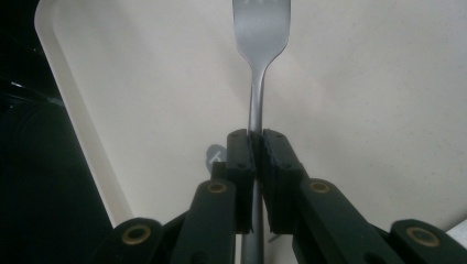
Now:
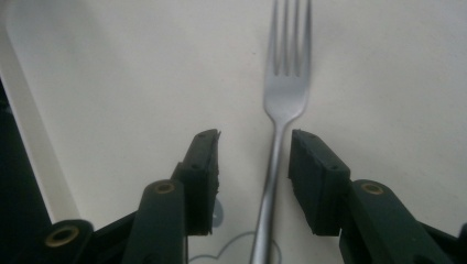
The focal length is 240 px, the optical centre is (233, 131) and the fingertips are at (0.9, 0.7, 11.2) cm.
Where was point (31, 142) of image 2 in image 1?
[83, 136]
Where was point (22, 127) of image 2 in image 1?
[74, 121]
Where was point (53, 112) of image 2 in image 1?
[95, 101]
